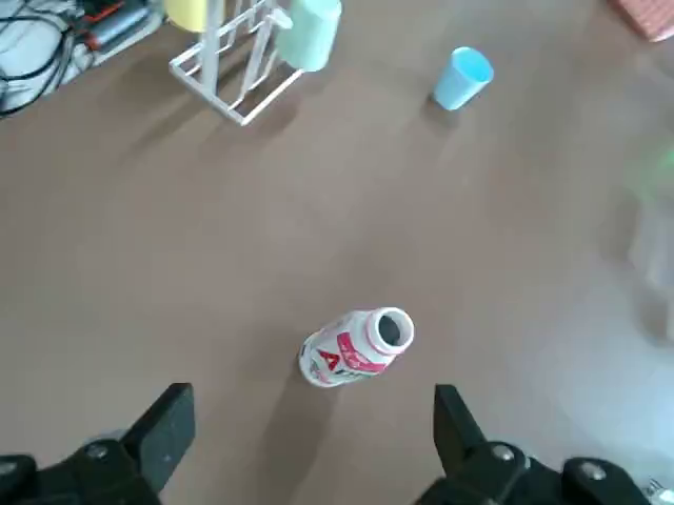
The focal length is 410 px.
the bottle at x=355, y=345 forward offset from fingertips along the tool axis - 192 mm
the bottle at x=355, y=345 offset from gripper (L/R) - 19 mm to the right
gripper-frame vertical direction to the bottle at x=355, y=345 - down
